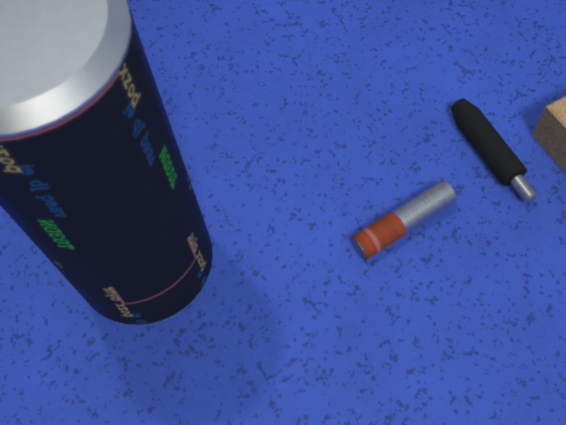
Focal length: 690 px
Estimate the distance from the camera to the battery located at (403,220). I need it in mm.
262 mm.
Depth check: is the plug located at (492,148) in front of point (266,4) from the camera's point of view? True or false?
True.
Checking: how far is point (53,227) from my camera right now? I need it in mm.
182 mm.
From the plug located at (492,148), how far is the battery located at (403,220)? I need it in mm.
48 mm.
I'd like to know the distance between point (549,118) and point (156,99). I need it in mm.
165 mm.
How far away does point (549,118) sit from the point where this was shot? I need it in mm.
270 mm.
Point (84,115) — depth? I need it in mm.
148 mm.
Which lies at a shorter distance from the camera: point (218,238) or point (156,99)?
Point (156,99).
